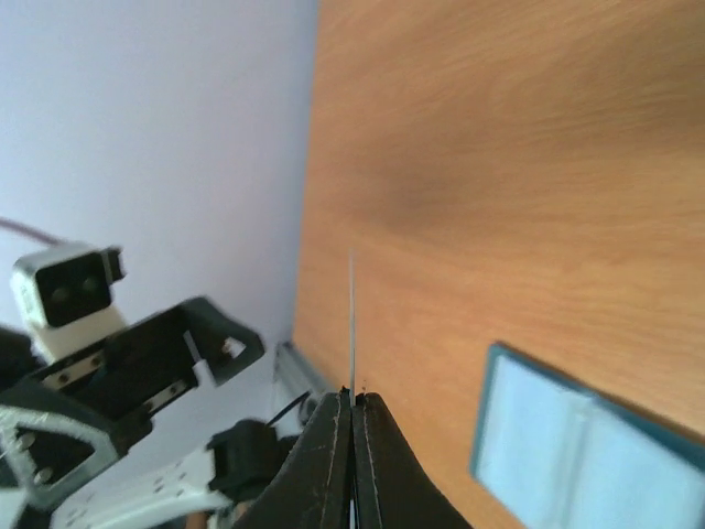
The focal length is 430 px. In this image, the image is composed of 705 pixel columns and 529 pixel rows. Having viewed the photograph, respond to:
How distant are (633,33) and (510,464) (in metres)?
0.262

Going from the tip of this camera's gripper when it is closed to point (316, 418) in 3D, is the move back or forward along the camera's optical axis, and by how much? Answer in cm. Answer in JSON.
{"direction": "back", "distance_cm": 1.7}

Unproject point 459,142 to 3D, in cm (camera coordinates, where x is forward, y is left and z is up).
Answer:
(35.6, -9.1, 9.8)

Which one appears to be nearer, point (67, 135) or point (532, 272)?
point (532, 272)

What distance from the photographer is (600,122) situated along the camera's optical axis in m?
0.240

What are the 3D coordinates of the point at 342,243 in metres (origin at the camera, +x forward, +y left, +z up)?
(0.580, 0.010, 0.025)

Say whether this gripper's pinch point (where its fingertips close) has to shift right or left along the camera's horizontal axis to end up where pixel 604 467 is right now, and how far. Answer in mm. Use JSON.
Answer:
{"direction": "right", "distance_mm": 130}

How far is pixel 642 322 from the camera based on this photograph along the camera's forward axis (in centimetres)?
21.7

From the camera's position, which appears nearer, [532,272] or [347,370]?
[532,272]

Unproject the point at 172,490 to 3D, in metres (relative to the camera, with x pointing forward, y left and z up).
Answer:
(0.483, 0.199, -0.259)

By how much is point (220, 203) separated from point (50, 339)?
0.526 metres

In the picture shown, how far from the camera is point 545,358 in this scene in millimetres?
271

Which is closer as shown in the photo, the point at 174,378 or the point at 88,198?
the point at 174,378

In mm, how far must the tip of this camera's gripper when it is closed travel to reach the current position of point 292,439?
496

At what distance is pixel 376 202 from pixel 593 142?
0.271 metres

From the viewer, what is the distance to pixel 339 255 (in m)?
0.588

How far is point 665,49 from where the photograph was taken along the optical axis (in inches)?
8.28

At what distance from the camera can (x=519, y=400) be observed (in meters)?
0.277

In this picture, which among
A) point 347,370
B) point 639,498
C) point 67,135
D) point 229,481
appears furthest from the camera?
point 67,135

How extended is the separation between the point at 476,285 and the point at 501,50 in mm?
175

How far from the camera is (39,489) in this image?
0.221 metres

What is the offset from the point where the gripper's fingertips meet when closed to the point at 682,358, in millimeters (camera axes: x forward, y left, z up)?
(105, -155, -12)

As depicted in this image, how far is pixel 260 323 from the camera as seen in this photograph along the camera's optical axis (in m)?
0.822

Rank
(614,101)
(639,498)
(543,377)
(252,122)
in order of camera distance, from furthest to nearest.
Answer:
1. (252,122)
2. (543,377)
3. (614,101)
4. (639,498)

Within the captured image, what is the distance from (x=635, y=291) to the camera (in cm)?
22.1

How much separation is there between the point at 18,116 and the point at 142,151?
0.168 meters

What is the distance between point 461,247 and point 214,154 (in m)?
0.531
